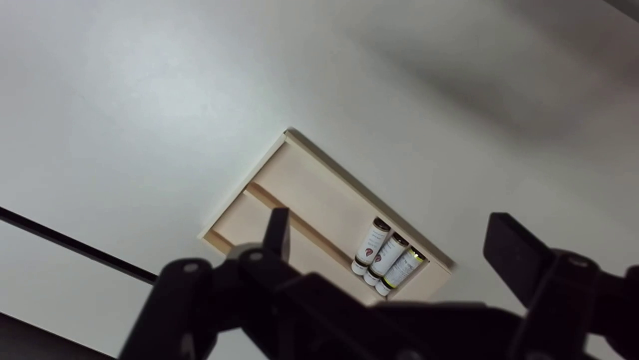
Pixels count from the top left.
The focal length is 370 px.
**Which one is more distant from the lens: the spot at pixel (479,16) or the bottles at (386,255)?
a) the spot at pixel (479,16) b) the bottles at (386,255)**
b

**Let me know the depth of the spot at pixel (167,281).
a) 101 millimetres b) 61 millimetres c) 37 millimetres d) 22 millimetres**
a

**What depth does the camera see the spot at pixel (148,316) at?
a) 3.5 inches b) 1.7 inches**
a

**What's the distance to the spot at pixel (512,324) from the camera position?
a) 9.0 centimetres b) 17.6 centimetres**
a

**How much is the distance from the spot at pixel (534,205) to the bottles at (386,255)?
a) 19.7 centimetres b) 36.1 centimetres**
a

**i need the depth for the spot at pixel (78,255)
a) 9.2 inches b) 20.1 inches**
b

